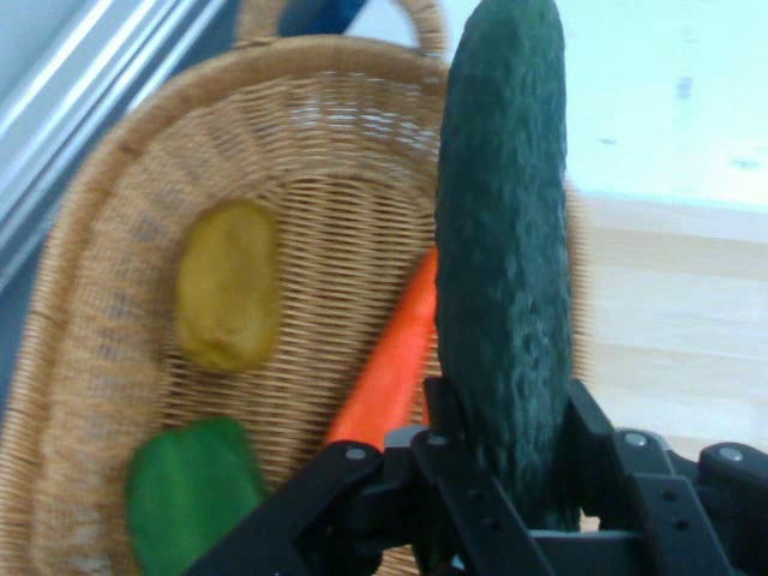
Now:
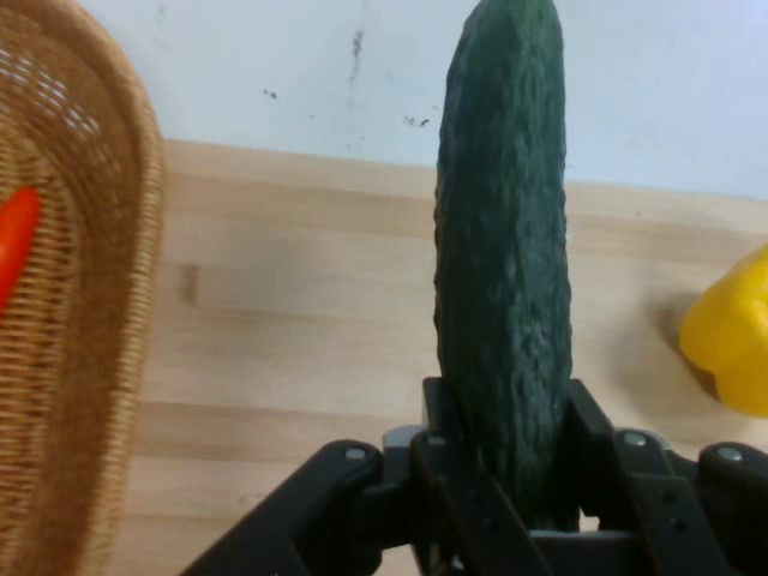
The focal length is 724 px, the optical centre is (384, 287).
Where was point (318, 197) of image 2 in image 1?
[662, 241]
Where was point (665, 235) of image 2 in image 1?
out of view
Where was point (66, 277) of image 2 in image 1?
hidden
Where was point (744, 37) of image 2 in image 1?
out of view
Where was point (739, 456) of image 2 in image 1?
on the gripper
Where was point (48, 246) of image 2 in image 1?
hidden
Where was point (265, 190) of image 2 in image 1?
[615, 235]
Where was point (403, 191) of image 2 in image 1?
[739, 234]
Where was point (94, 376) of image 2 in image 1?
hidden
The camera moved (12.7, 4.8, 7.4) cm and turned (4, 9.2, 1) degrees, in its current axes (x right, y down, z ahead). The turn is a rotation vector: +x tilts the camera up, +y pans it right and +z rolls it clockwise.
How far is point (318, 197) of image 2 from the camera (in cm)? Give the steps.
Same point in image 1: (662, 241)
Lens distortion: small
Without the rotation = (662, 241) rotated by (-4, -9.2, -1) degrees = (534, 289)
Shift in x = 534 - 318 = 216 px
Pixels from centre = 534 - 384 = 150 px
Depth = (focal length * move right - pixels from centre * move ahead) / shift = (724 * 12.7 - 150 * 7.4) / 216 = (9194.8 - 1110) / 216 = 8084.8 / 216 = 37.4 cm
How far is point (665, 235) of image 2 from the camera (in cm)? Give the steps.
Same point in image 1: out of view, so can't triangulate
Depth ~ 40.3 cm
